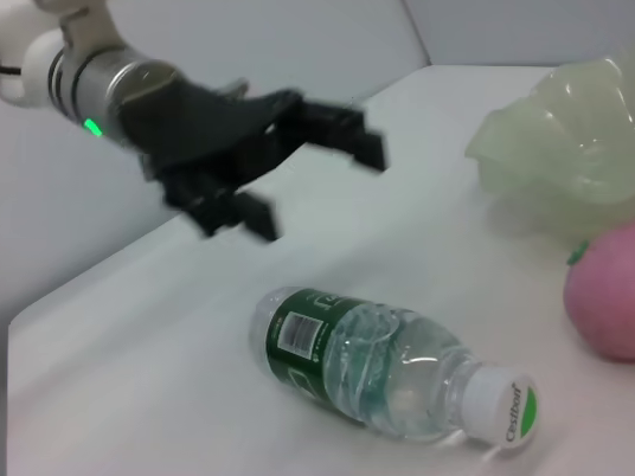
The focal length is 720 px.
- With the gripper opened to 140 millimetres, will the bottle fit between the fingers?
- Yes
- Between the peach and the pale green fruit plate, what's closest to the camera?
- The peach
